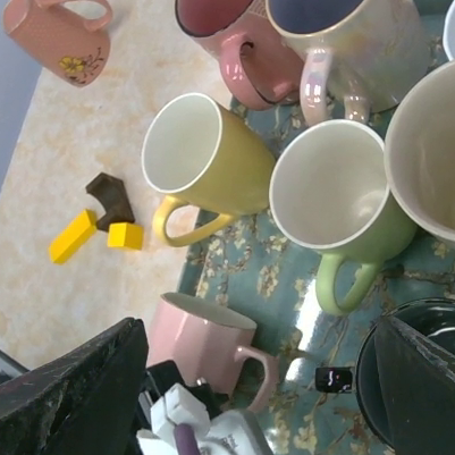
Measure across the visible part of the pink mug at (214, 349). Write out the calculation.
True span ≈ 10.8 cm
Edge pixels: (151, 323), (278, 375)
Apparent span = √((278 - 151)² + (375 - 323)²) = 137 px
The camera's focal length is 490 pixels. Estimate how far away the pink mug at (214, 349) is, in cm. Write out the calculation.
Distance from the camera = focal length × true span / apparent span = 490 × 10.8 / 137 = 38.6 cm
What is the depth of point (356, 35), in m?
0.31
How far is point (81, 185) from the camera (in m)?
0.60
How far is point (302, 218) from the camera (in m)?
0.33
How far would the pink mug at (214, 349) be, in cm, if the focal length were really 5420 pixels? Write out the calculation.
Distance from the camera = focal length × true span / apparent span = 5420 × 10.8 / 137 = 427.3 cm
